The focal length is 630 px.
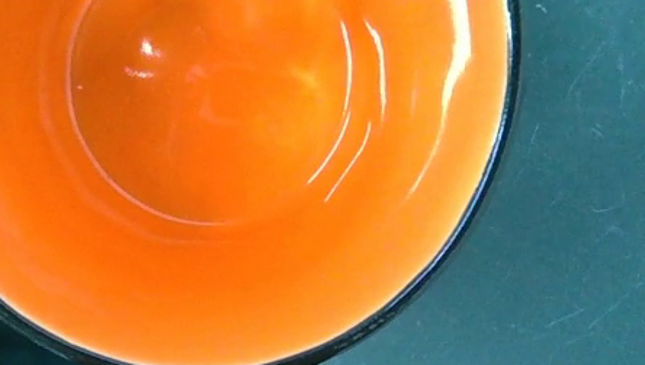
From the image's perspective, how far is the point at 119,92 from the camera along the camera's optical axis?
12.4 centimetres

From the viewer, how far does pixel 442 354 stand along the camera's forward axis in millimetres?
200

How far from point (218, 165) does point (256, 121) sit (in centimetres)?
1.2

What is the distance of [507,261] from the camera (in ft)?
0.64

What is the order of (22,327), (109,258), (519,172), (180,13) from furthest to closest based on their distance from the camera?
(519,172) → (180,13) → (109,258) → (22,327)

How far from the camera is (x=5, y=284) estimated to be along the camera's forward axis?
87mm

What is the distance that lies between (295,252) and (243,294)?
0.01 metres

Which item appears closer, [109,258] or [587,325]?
[109,258]

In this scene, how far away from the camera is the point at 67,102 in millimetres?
118

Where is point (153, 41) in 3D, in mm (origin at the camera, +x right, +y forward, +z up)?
(-35, 126, 29)

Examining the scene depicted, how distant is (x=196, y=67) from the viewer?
0.13 metres

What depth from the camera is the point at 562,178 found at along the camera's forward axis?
190 mm

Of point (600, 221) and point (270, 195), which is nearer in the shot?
point (270, 195)

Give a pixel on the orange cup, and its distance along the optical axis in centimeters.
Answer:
[193,96], 12.8 centimeters

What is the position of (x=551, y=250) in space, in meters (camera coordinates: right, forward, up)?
(0.065, 0.194, -0.020)

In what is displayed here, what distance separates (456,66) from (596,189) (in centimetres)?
10.3

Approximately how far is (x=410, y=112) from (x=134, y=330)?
0.06 meters

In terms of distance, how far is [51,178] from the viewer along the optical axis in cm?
11.0
